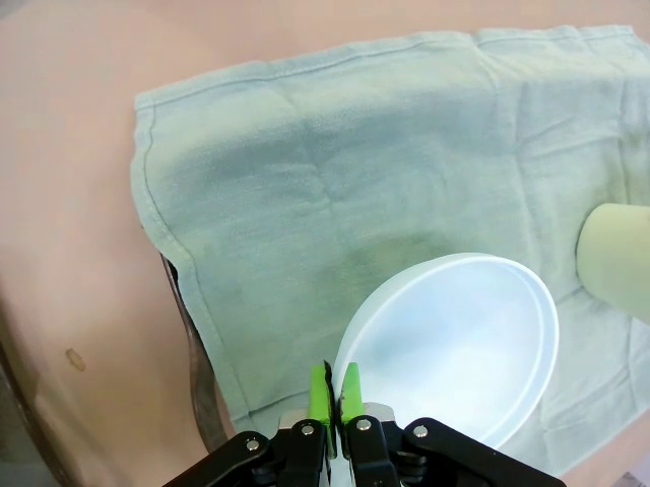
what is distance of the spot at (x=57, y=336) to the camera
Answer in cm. approx. 16.6 centimetres
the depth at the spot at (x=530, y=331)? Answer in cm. approx. 17.8 centimetres
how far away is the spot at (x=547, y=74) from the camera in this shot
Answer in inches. approx. 8.1 inches
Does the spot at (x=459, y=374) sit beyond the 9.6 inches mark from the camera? no
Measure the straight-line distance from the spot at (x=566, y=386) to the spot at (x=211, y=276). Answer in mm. approx. 285 millimetres
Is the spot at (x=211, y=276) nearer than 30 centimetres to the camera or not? yes
